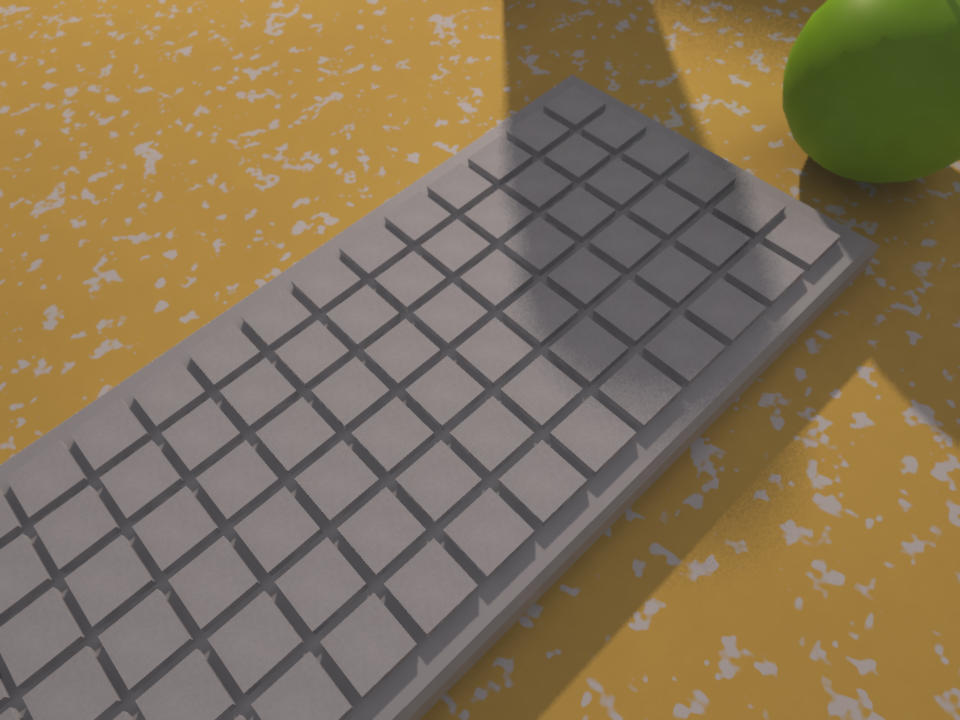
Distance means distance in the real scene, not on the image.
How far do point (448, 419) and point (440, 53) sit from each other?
192 millimetres

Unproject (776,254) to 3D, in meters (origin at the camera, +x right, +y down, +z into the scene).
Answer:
(0.090, -0.032, 0.214)

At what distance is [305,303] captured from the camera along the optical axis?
0.222 metres

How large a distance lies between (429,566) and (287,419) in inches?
2.31

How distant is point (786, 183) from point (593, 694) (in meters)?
0.186

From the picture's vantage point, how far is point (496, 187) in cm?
24.3

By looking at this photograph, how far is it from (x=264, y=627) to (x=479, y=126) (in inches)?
7.92

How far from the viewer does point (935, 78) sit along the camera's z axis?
20.2cm

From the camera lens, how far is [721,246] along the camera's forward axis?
0.218 m

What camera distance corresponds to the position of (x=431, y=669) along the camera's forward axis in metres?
0.161

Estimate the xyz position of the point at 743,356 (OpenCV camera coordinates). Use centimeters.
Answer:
(7.4, -0.1, 19.9)

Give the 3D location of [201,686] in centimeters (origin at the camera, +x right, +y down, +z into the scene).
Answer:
(-6.3, 7.4, 15.9)

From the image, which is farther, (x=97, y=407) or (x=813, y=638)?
(x=97, y=407)

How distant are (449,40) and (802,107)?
0.520 ft

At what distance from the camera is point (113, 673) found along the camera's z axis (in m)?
0.165

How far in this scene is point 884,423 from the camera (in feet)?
0.657

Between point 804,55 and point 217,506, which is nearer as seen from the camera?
point 217,506

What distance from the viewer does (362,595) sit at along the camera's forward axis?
171mm

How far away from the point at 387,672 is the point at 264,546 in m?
0.044

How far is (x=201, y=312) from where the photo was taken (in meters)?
0.241
